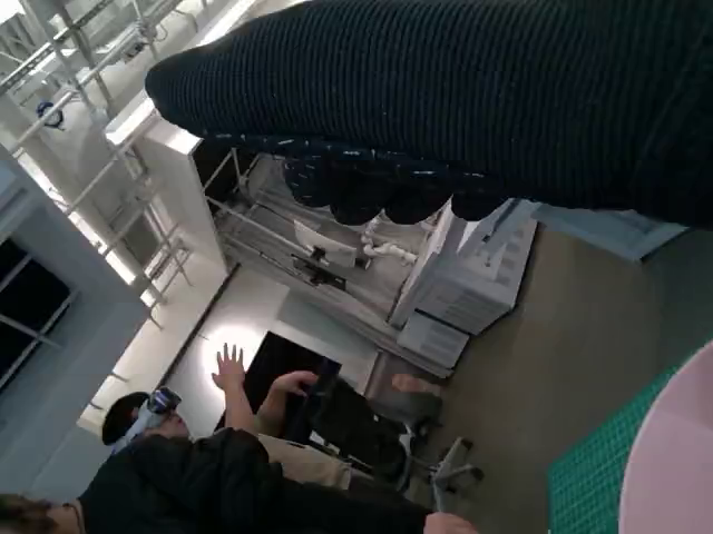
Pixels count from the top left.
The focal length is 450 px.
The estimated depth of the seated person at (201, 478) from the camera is 71.7 cm.
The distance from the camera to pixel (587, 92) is 6.6 cm.
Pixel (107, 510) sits 71.1 cm from the camera.
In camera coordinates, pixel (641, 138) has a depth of 6.5 cm.
